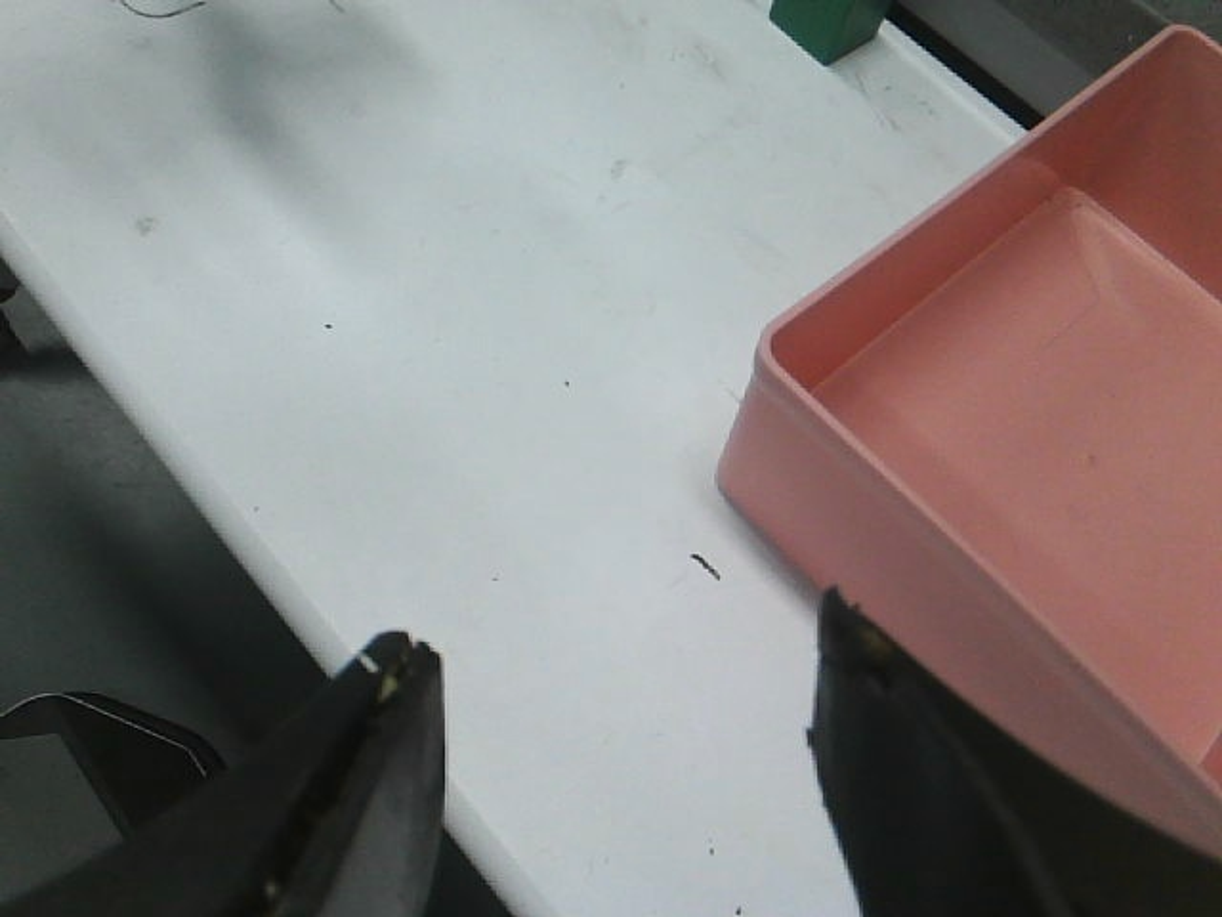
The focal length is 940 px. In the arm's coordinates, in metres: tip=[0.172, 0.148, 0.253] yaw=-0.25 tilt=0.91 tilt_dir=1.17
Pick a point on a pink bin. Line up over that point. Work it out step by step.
Pink bin: pixel (993, 423)
Spot straight below the gripper: (500, 889)
Offset right in the image: about 0.220 m
Offset up in the image: about 0.197 m
Image right, in the arm's axes = (cos(yaw), sin(yaw)) = (cos(-0.25), sin(-0.25)) = (0.969, -0.247)
Image up, in the arm's axes = (-sin(yaw), cos(yaw)) = (0.247, 0.969)
Move = offset right * image right + offset up * image up = 0.220 * (0.969, -0.247) + 0.197 * (0.247, 0.969) = (0.262, 0.137) m
Goal = tip + move = (0.172, 0.148) + (0.262, 0.137) = (0.434, 0.285) m
Distance to move = sqrt(0.262^2 + 0.137^2) = 0.296 m
Lined up already (within 0.02 m)? 0.296 >= 0.02, so no
